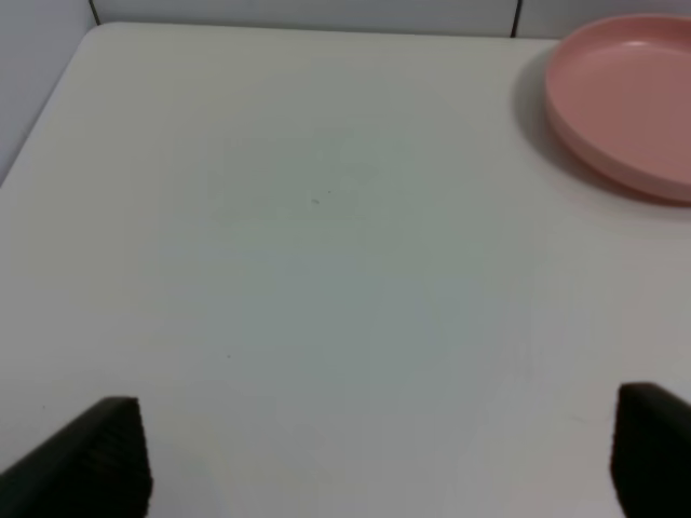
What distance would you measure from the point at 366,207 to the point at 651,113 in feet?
0.815

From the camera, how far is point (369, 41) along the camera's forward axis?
0.600 metres

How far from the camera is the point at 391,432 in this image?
348mm

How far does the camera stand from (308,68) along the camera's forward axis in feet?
1.875

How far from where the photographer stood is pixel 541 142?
50.8 cm

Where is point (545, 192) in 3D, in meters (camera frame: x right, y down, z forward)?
(0.144, -0.045, 0.472)

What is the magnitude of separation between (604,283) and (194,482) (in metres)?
0.271

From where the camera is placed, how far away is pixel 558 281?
417mm

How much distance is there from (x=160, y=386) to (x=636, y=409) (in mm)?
302

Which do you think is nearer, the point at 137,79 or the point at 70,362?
the point at 70,362

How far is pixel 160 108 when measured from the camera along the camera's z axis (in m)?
0.531

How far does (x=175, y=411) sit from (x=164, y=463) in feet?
0.094

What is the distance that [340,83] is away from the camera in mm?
558

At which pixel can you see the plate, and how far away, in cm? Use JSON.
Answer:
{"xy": [621, 108], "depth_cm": 52.7}

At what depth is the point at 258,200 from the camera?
46.3 cm

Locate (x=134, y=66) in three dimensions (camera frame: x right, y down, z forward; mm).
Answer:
(-181, -163, 570)

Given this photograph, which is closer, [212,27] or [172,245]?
[172,245]
